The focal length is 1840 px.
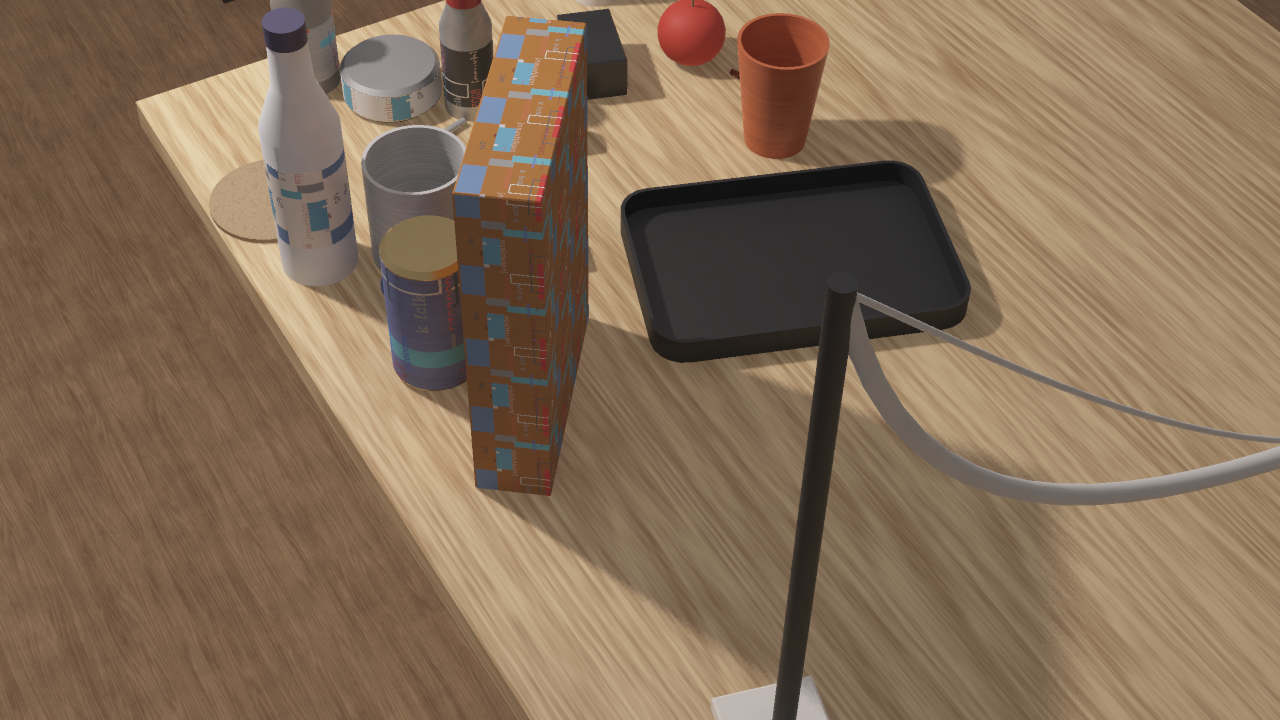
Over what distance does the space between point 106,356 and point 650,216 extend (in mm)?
1340

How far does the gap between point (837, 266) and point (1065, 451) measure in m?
0.240

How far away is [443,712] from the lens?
7.213 ft

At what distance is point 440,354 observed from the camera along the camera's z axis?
1.326 metres

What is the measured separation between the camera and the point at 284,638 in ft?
7.439

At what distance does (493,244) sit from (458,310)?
19.1cm

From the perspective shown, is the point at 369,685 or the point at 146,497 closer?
the point at 369,685

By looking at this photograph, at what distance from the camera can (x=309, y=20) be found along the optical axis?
5.030ft

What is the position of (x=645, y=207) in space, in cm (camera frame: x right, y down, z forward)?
(0.4, -12.4, 149.3)

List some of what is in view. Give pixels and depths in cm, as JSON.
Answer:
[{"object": "box", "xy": [525, 252], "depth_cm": 112.2}, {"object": "tray", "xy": [781, 257], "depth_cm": 145.8}]

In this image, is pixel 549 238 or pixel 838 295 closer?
pixel 838 295

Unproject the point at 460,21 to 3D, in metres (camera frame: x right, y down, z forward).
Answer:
(-0.147, -0.276, 1.502)

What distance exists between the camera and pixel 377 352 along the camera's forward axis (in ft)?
4.543

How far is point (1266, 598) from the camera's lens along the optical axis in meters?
1.242

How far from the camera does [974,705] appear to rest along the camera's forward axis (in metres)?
1.180

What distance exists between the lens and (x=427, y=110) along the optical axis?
5.161ft

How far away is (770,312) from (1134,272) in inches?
11.65

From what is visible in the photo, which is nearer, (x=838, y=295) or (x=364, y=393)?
(x=838, y=295)
